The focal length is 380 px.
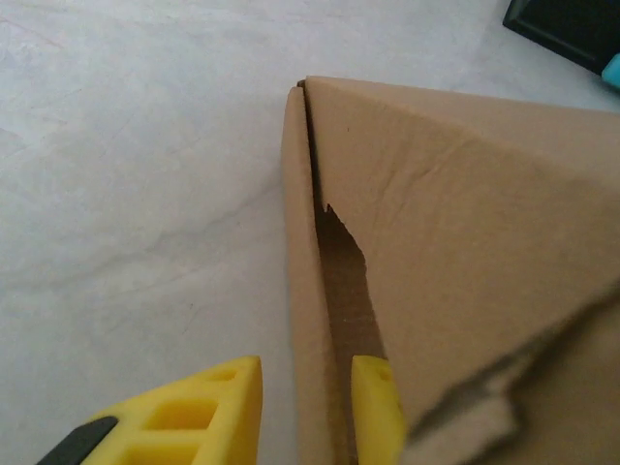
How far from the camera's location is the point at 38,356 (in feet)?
0.384

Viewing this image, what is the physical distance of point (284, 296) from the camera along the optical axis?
143 millimetres

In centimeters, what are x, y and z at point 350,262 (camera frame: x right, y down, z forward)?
(1.8, 1.1, 14.7)

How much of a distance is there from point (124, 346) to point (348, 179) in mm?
90

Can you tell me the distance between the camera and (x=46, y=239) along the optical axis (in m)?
0.134

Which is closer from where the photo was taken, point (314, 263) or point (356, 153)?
point (356, 153)

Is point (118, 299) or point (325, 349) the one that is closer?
point (325, 349)

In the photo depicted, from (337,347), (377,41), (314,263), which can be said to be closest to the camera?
(314,263)

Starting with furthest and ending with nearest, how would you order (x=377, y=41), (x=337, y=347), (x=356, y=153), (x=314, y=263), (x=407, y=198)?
(x=377, y=41) → (x=337, y=347) → (x=314, y=263) → (x=356, y=153) → (x=407, y=198)

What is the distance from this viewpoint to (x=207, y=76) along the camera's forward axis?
0.611 ft

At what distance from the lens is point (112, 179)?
150 millimetres

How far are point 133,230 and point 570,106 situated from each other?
26.4 cm

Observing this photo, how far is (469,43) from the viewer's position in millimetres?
249

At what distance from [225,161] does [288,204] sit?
3.9cm

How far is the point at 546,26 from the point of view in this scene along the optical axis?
0.847ft

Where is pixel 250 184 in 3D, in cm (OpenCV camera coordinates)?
(-2.3, -2.1, 16.2)

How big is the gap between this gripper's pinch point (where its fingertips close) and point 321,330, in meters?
0.013

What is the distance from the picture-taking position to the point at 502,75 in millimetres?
239

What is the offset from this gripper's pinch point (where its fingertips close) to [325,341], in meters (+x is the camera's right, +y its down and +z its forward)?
(0.005, -0.007, 0.006)

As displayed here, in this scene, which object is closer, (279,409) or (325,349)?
(325,349)

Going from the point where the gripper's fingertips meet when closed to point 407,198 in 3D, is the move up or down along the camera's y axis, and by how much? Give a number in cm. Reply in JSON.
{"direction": "up", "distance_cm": 4.1}

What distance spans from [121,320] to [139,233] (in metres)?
0.033

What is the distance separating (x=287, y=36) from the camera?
21.3 cm

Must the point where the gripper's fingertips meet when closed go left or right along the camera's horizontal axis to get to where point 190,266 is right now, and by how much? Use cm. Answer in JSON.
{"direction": "left", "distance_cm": 4.3}

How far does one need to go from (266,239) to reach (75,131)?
0.092 m

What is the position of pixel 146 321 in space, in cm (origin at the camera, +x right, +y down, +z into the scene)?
(-5.3, 3.0, 12.8)

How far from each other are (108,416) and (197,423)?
16mm
